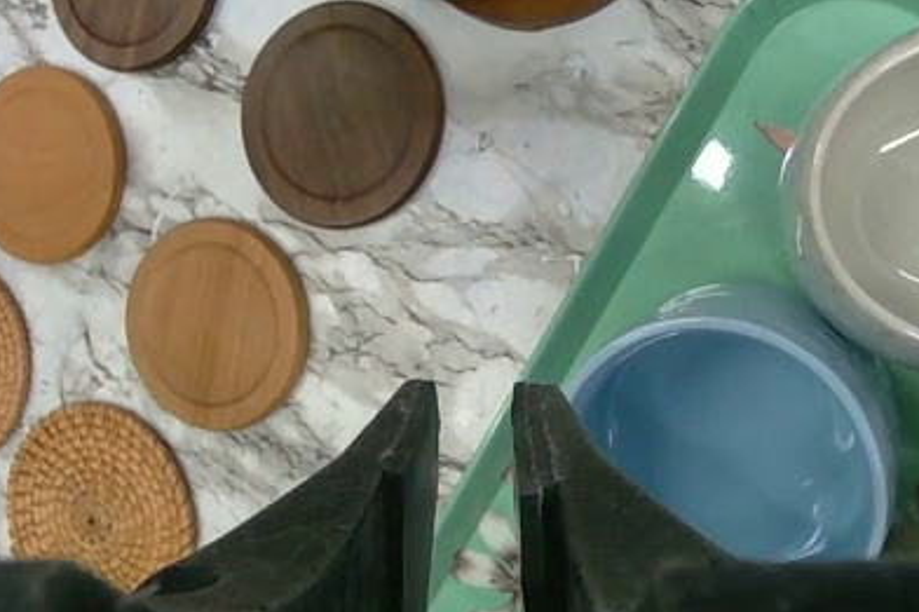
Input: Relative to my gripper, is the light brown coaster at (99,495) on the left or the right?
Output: Left
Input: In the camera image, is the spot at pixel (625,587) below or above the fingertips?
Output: Below
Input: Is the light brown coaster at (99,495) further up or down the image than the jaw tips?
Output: Down
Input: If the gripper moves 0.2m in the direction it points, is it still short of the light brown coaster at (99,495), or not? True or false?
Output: False
